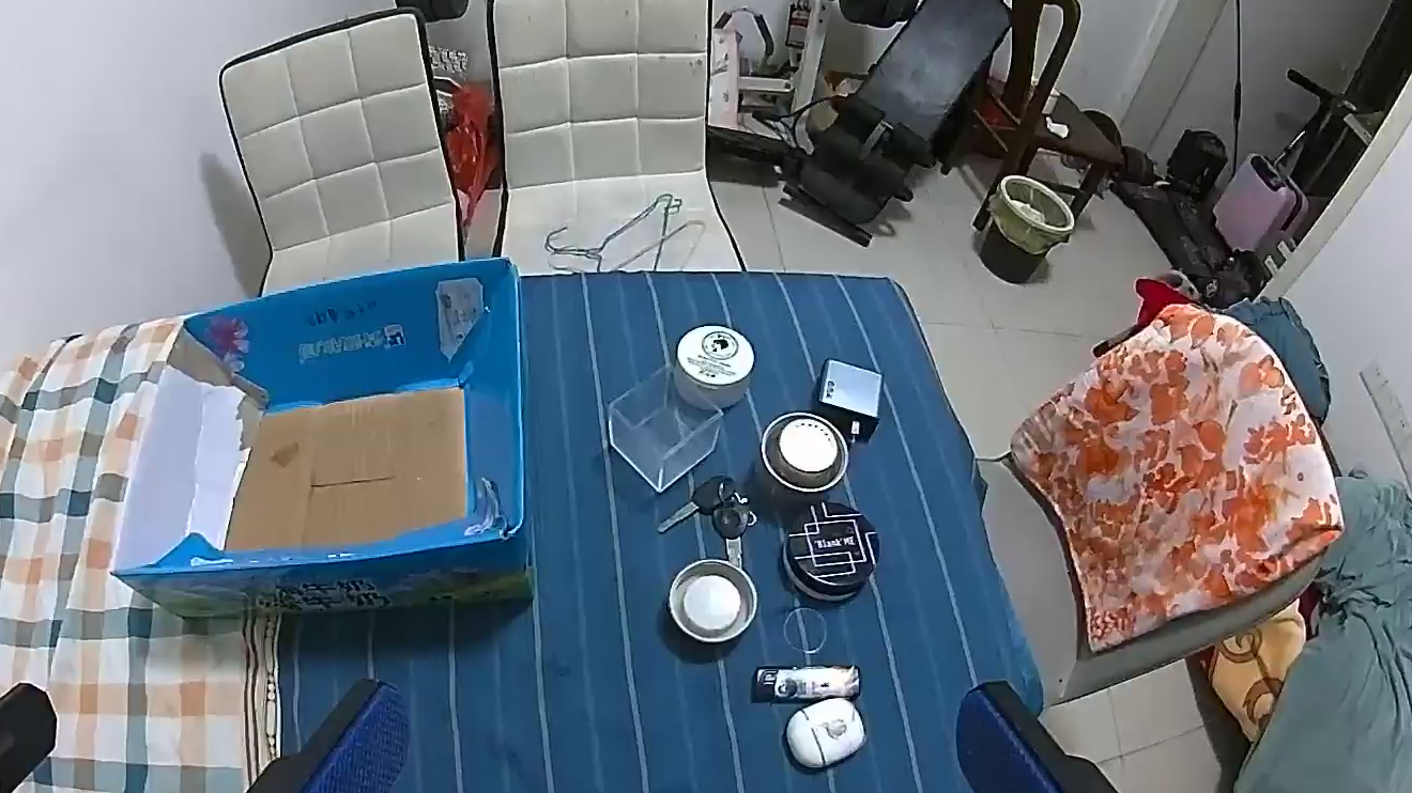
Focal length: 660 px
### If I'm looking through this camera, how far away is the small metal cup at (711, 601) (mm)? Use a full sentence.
The depth of the small metal cup at (711, 601) is 466 millimetres.

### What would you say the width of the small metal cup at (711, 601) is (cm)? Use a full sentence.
Width-wise, the small metal cup at (711, 601) comes in at 6.4 centimetres.

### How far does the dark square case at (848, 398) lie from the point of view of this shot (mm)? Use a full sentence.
The estimated depth of the dark square case at (848, 398) from the camera is 549 millimetres.

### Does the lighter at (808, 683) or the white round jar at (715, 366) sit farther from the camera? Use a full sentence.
Seen from the camera, of the lighter at (808, 683) and the white round jar at (715, 366) the further one is the white round jar.

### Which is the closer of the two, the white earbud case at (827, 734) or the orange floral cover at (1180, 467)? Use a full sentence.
When the white earbud case at (827, 734) and the orange floral cover at (1180, 467) are compared by distance to the camera, the closer is the white earbud case.

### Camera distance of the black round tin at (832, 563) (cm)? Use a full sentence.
The range from the camera to the black round tin at (832, 563) is 47.9 centimetres.

